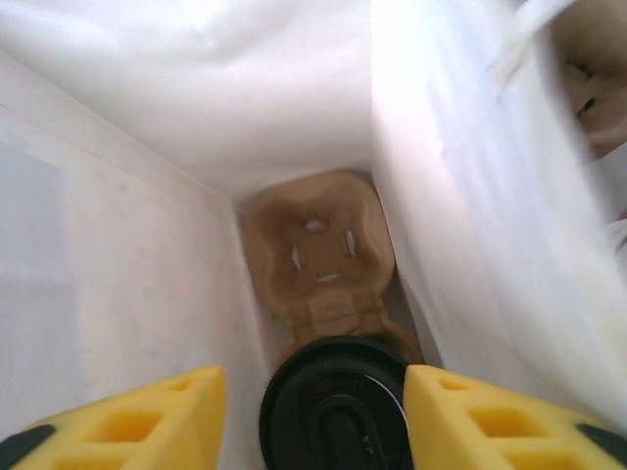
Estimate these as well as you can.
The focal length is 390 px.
Move the end effector until it points at the round black lid — how far in each direction, sideways and vertical? Reply in plain English.

The in-plane displacement between the gripper axis and the round black lid amounts to 0.8 cm right and 7.7 cm down.

Quick one: depth of the round black lid? Reply in plain English.

Relative to the camera, the round black lid sits at a depth of 18.0 cm.

how far is the brown cup carrier @ (318,245) off the gripper centerline, left or right? Reply in plain English.

Centering the tool tip on the brown cup carrier @ (318,245) calls for a sideways translation of 0.5 cm right.

Forward distance along the gripper's axis, fingertips to the brown cup carrier @ (318,245)? Reply in plain English.

For the fingertips to be even with the brown cup carrier @ (318,245), the arm must advance 21.5 cm.

